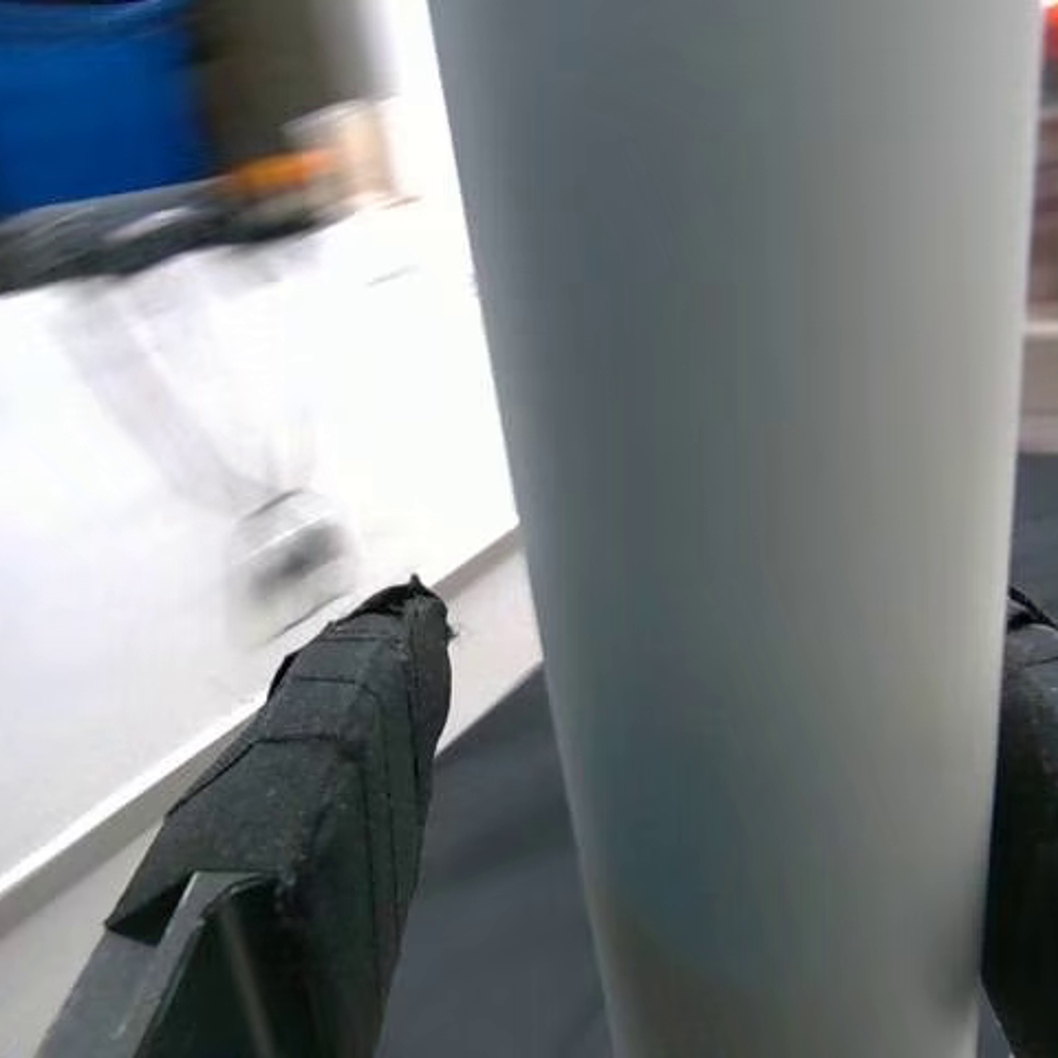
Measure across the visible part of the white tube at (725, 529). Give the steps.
True span ≈ 3.3 cm
Endpoints: (525, 529), (1008, 529)
Span in pixels = 1008 - 525 = 483 px
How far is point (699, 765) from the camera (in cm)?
6.3
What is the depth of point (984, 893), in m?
0.073
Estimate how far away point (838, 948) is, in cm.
6.7
